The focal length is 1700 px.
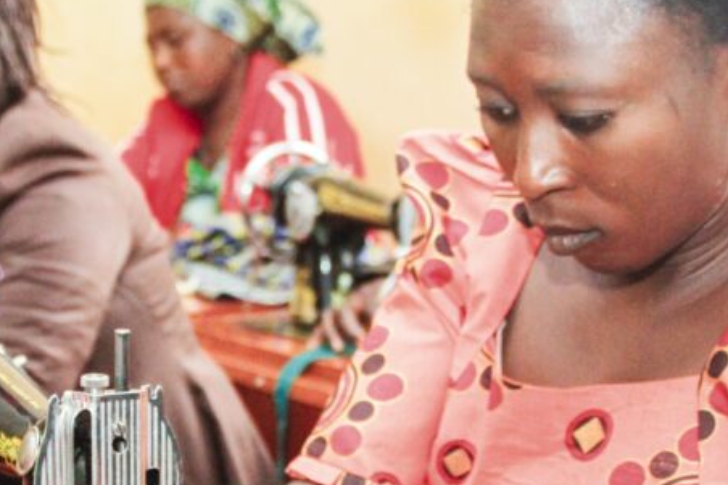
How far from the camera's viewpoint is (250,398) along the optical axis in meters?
3.44

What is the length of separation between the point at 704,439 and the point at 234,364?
6.60 ft

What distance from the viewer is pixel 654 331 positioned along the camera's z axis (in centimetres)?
158

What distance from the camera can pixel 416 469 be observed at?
1696 millimetres

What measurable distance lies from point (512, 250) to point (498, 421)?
19cm

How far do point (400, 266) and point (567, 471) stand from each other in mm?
338

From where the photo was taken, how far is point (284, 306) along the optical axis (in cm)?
393

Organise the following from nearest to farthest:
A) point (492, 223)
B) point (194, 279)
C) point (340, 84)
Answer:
point (492, 223) < point (194, 279) < point (340, 84)

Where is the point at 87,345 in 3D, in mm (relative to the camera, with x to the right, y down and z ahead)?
(-396, 148, 2414)

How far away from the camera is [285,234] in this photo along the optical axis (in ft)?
11.7

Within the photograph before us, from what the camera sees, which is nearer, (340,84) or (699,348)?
(699,348)

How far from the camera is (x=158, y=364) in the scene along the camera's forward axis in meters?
2.64

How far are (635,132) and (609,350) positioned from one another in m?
0.25

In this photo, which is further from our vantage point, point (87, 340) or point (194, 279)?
point (194, 279)

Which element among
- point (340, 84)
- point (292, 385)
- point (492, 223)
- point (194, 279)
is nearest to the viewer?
point (492, 223)

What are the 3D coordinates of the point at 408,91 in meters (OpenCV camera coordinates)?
(0.13, -0.45, 5.09)

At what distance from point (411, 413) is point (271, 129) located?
340cm

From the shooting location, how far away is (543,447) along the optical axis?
1.59 meters

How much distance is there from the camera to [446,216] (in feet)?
5.85

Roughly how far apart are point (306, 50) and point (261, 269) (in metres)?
1.36

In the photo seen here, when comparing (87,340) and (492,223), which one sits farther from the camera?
(87,340)

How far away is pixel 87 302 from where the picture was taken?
242 cm

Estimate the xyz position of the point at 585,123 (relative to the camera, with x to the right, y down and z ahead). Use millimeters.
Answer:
(185, -99, 1442)
